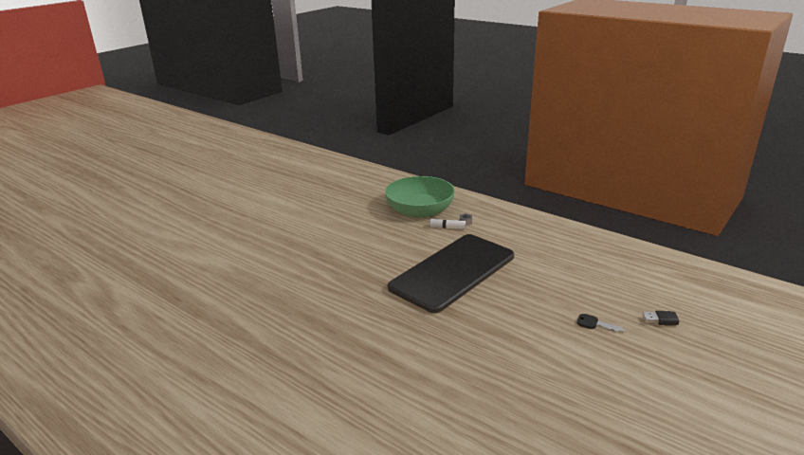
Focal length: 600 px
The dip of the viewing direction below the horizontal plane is 29 deg.
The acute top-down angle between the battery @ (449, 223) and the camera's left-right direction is 10 deg.
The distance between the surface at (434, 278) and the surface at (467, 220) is 0.139 m.
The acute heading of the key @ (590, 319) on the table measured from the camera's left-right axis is 29 deg.
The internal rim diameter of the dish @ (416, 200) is 0.089 m.
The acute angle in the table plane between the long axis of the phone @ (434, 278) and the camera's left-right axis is 48 deg.
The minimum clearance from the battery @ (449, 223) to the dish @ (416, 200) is 0.012 m.
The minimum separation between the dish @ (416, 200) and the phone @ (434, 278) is 0.062 m.
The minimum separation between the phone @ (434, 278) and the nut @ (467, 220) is 0.034 m.
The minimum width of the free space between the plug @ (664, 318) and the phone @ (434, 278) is 0.152 m.
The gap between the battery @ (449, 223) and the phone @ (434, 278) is 0.021 m.
